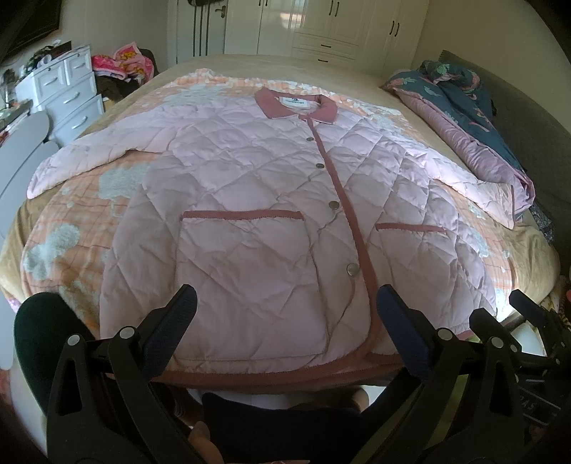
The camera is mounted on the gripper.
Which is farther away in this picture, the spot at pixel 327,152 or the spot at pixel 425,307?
The spot at pixel 327,152
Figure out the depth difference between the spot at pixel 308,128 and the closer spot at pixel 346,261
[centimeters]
Approx. 21.1cm
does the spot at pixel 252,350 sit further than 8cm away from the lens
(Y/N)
Y
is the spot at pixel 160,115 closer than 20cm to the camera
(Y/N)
N
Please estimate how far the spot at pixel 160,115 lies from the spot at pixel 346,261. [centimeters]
Approx. 47.6cm
